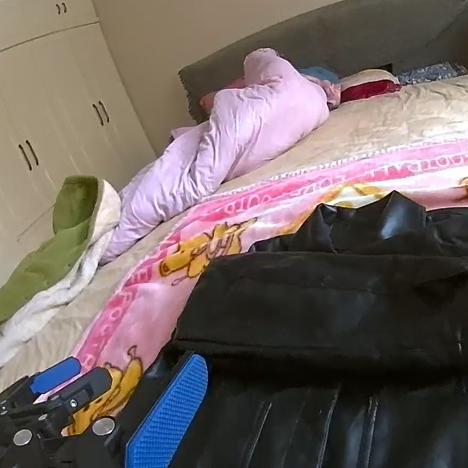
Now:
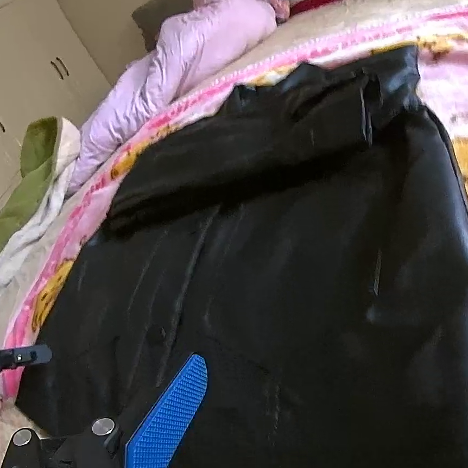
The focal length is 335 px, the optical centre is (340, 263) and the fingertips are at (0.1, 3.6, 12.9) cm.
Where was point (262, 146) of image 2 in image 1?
[388, 329]
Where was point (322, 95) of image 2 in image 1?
[460, 279]
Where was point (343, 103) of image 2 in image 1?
out of view
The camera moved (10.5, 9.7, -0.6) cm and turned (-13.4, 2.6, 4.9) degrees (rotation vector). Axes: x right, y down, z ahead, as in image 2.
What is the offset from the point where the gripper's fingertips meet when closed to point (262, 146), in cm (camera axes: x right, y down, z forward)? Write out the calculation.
Same point in image 1: (388, 329)
Lens distortion: small
Corrected for the turn = (388, 329) rotated by (13.4, -2.6, -4.9) degrees = (374, 246)
Parallax in x = 374 - 262 = 112 px
Pixels from centre = 374 - 340 = 34 px
Depth = (focal length * move right - pixels from centre * move ahead) / parallax = (335 * 10.5 - 34 * (-0.6)) / 112 = (3517.5 - (-20.4)) / 112 = 3537.9 / 112 = 31.6 cm
Right of the camera: about -7.8 cm
Down from the camera: about -11.8 cm
Offset = (right, down, depth) - fingertips = (-7.8, -11.8, 31.6) - (0.1, 3.6, 12.9) = (-7.9, -15.4, 18.7) cm
Between the fingers? no
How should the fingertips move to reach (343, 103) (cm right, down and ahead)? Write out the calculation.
Same point in image 1: out of view, so can't triangulate
Depth by eye: about 25.0 cm
Right of the camera: about 0.3 cm
Down from the camera: about -13.0 cm
Offset = (right, down, depth) - fingertips = (0.3, -13.0, 25.0) - (0.1, 3.6, 12.9) = (0.2, -16.6, 12.1) cm
Between the fingers? no
